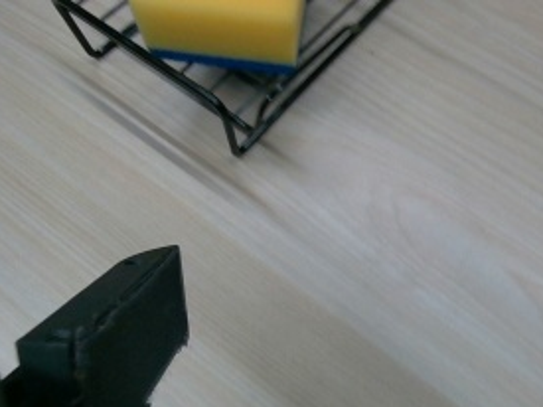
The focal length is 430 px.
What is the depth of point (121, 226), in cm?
20.7
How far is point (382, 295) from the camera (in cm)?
20.4
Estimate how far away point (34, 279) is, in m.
0.196
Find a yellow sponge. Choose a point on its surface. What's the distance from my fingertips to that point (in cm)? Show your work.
Where the fingertips would meet: pixel (370, 261), depth ≈ 11.2 cm
Yellow sponge: pixel (228, 34), depth ≈ 18.2 cm
Ahead = object depth - fingertip depth = 18.2 - 11.2 = 7.0 cm
Right of the fingertips ≈ -5.5 cm
Down from the fingertips ≈ -9.2 cm
Distance = √(ahead² + right² + down²) = √(7.0² + (-5.5)² + (-9.2)²) = 12.8 cm
